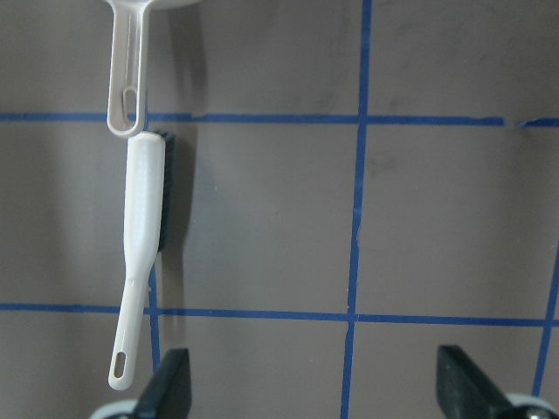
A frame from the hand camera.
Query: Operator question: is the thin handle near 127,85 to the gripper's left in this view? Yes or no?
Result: Yes.
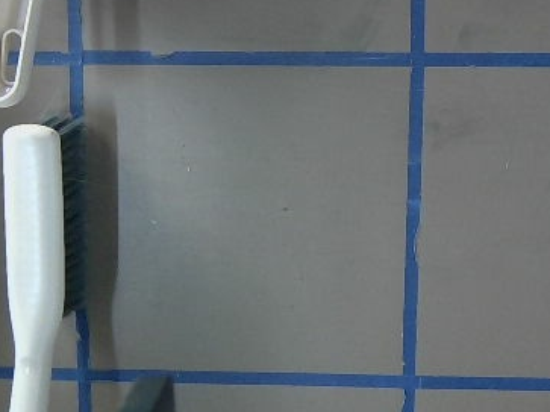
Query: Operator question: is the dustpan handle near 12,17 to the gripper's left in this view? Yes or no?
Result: Yes.
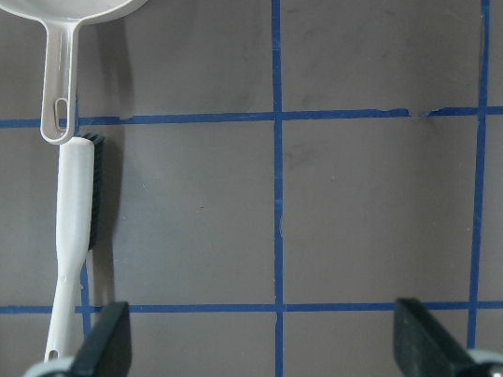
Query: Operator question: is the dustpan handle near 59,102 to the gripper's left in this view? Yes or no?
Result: Yes.
